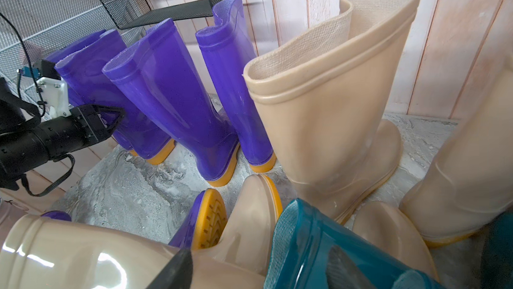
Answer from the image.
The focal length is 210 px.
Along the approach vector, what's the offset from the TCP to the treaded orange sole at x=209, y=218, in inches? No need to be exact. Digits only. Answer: 6
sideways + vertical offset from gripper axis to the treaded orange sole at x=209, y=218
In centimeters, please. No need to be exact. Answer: left 8, down 15
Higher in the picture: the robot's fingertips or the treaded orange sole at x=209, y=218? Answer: the treaded orange sole at x=209, y=218
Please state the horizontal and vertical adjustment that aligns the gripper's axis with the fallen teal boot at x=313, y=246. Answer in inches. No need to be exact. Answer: right 1, down 1
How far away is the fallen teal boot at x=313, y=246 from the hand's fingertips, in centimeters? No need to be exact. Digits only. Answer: 5
